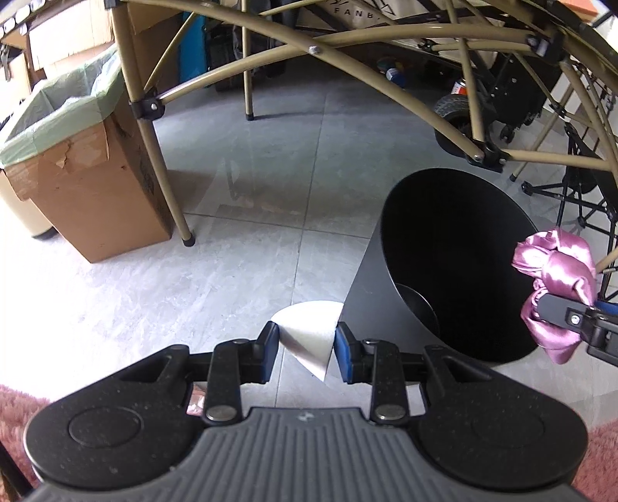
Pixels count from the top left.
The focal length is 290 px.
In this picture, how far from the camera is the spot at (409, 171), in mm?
681 millimetres
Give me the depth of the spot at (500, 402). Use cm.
5.5 centimetres
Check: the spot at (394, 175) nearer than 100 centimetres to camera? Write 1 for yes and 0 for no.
1
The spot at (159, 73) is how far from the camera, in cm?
28.1 centimetres
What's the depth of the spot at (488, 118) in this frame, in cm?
58.8 centimetres
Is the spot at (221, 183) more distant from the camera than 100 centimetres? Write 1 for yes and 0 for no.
0
